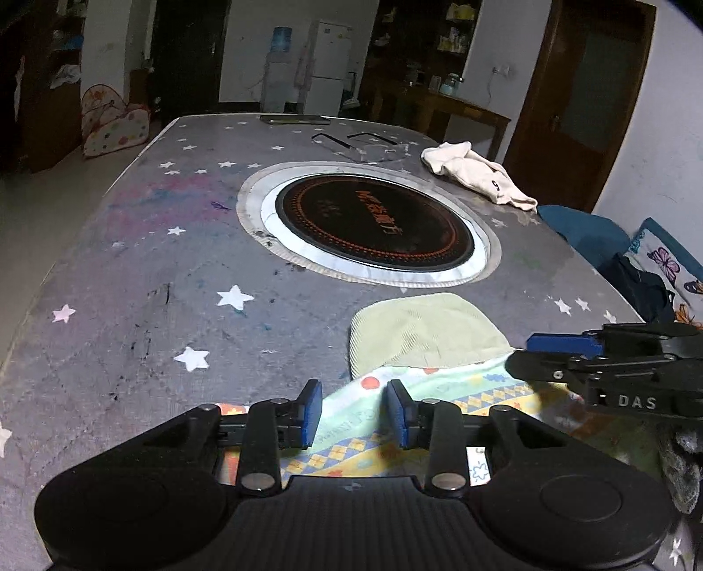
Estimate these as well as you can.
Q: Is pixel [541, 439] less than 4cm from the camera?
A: No.
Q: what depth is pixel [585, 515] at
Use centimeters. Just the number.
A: 3.9
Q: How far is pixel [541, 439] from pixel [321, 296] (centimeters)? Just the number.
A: 18.8
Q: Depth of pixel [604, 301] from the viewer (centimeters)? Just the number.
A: 33.8
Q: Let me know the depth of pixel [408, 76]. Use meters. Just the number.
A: 3.257
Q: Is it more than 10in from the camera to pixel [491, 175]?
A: Yes.
